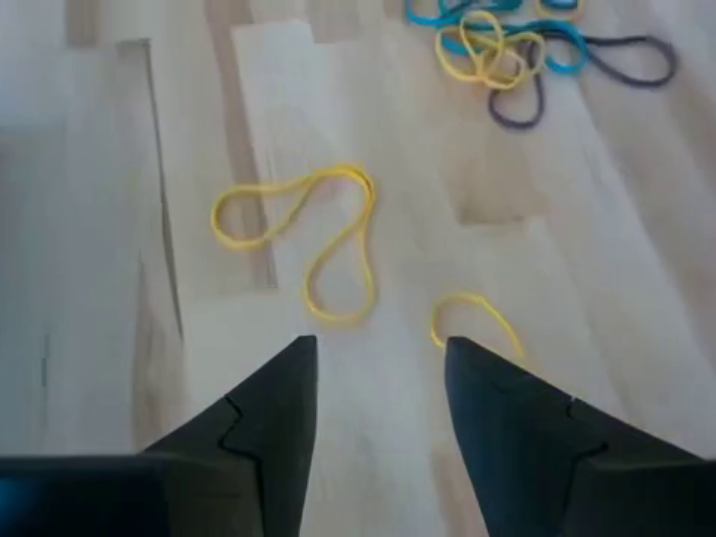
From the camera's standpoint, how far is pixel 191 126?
23.8 cm

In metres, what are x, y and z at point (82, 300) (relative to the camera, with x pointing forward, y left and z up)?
(0.201, 0.118, -0.014)

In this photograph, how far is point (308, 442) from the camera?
88 mm

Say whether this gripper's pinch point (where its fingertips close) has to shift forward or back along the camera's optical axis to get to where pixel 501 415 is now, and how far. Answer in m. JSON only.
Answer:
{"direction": "back", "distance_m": 0.031}

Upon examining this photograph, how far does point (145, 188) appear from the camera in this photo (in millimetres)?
223

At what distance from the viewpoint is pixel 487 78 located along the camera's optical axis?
0.850 ft

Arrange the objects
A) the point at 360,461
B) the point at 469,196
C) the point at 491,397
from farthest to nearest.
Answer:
the point at 469,196 → the point at 360,461 → the point at 491,397

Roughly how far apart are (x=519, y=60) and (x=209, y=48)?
16.7 centimetres

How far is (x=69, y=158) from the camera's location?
8.87 inches

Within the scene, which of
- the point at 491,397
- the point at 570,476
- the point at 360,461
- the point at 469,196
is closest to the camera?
the point at 570,476

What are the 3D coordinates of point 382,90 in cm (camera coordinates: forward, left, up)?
(25.5, -1.3, 9.4)

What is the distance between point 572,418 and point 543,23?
0.898 feet

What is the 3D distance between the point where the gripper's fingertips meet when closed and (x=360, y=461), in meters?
0.10

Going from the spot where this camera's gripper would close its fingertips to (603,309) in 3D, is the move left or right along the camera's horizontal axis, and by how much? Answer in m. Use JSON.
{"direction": "right", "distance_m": 0.104}

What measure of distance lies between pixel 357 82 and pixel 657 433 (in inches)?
8.43

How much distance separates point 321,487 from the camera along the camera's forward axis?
0.18 m

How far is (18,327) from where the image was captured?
0.639ft

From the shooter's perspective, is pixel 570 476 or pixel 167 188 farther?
pixel 167 188

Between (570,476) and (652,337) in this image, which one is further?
(652,337)

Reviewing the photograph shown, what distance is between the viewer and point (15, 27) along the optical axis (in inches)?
9.90

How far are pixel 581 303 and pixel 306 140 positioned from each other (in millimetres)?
150

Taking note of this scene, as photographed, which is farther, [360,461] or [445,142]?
[445,142]

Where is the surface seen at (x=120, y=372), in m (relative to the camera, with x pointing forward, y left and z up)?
(0.192, 0.097, -0.042)

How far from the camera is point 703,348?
21.7 centimetres

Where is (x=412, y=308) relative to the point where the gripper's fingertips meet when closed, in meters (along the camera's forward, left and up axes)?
(0.103, -0.018, 0.003)

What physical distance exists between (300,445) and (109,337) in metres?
0.15

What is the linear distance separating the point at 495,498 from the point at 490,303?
141mm
